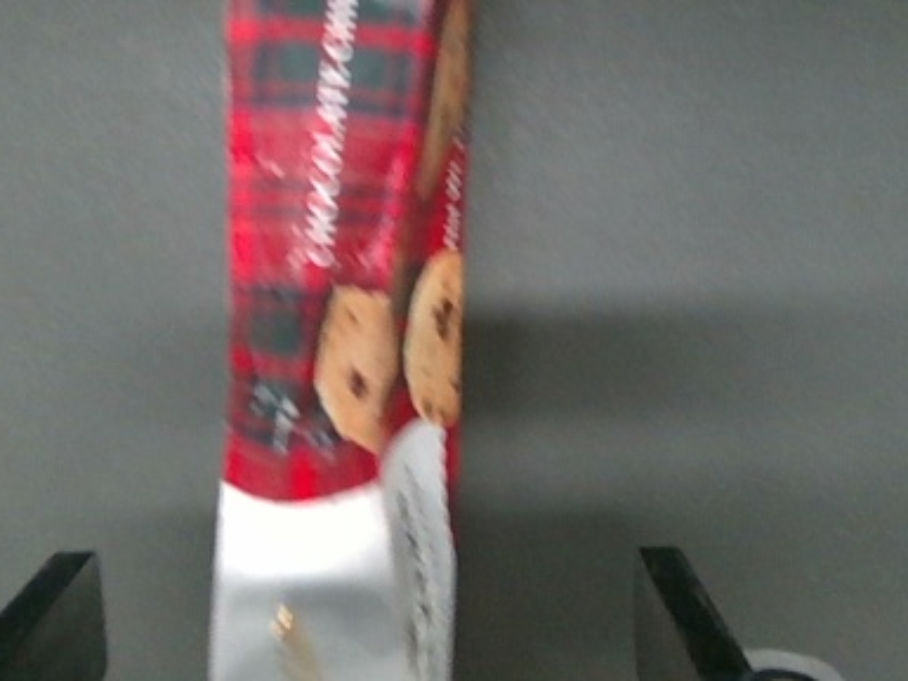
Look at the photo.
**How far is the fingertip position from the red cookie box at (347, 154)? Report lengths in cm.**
Distance is 7.2 cm.

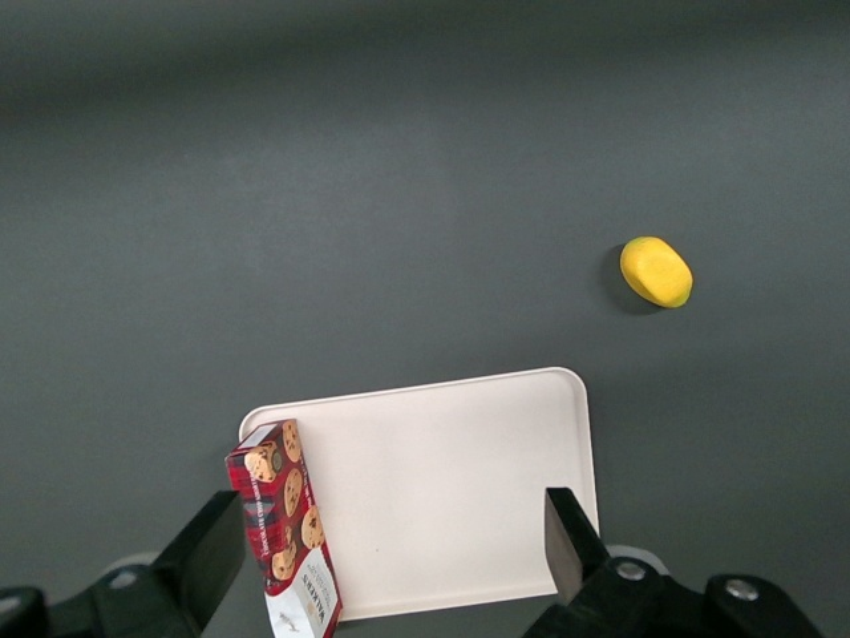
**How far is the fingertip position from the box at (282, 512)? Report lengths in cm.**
Distance is 39.5 cm.

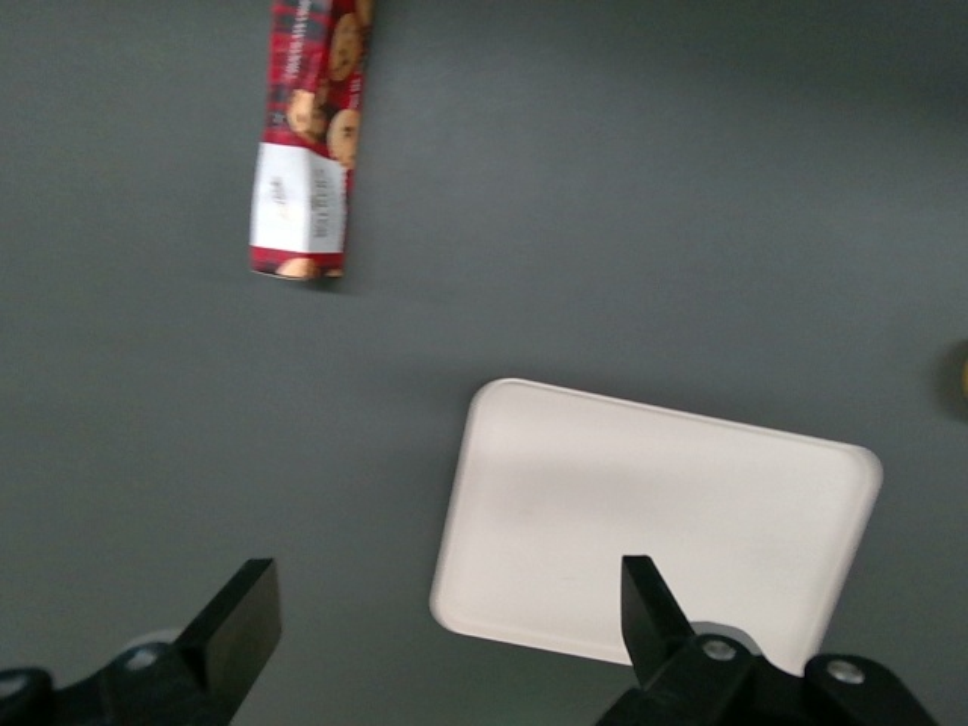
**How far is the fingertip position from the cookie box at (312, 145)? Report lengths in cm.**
Distance is 38.2 cm.

